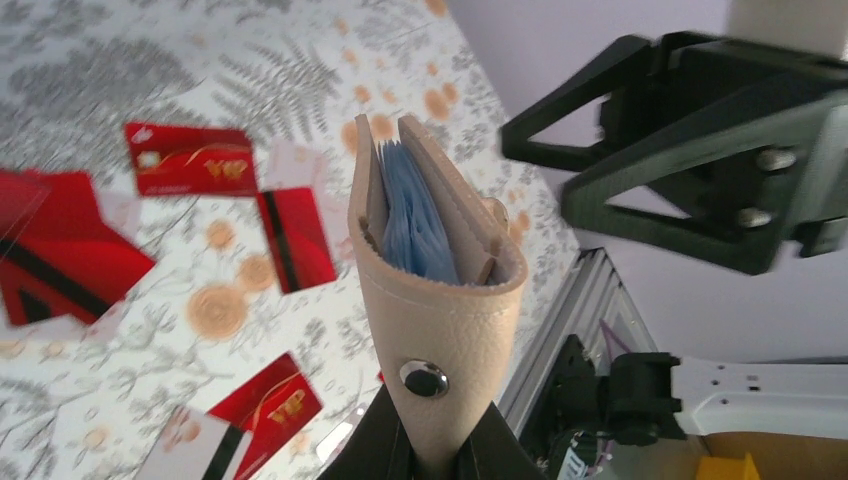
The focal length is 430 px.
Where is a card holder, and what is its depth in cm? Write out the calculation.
Pixel: (443, 325)
Endpoints: (365, 304), (526, 268)
Apparent size = sqrt((526 - 365)^2 + (304 - 268)^2) = 165 px
True size ≈ 2.2 cm
Depth = focal length * true size / apparent size = 430 * 2.2 / 165 = 5.7 cm
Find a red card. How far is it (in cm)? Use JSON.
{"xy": [192, 160], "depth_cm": 31.6}
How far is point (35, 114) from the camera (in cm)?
26.1
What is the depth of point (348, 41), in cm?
46.3
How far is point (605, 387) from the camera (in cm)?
48.9
